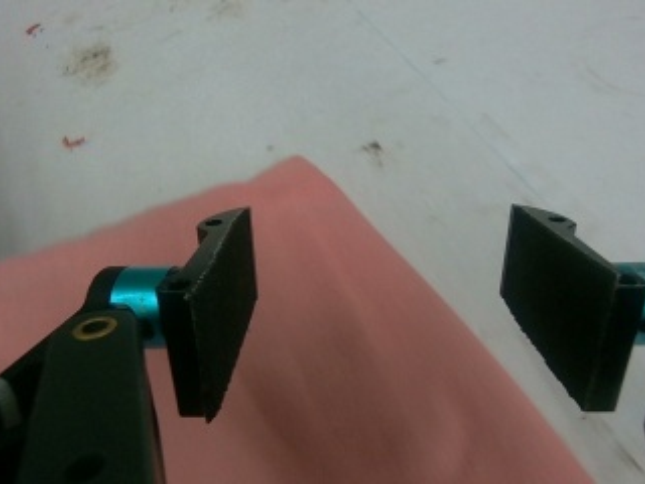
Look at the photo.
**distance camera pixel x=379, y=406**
about 13.4 centimeters

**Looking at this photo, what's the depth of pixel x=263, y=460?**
about 13.1 centimeters

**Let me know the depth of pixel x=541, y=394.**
about 13.0 centimeters

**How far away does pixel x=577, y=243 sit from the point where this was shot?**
about 8.0 centimeters

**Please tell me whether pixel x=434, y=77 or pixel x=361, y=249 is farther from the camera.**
pixel x=434, y=77

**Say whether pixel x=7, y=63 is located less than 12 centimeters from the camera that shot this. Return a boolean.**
false

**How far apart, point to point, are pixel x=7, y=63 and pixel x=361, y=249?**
about 21.9 centimeters

